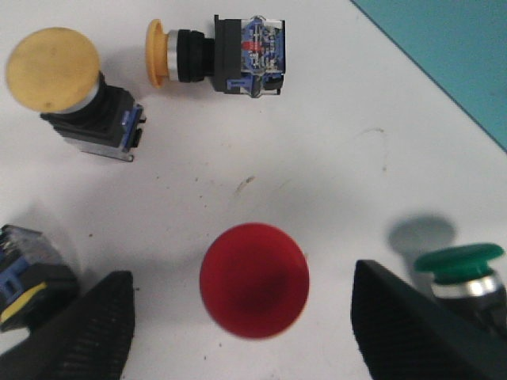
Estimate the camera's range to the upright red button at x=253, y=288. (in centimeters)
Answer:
13.4cm
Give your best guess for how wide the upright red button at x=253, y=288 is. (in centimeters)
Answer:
3.8cm
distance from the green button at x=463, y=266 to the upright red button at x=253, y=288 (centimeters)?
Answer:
9.9cm
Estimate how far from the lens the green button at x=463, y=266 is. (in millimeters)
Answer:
171mm
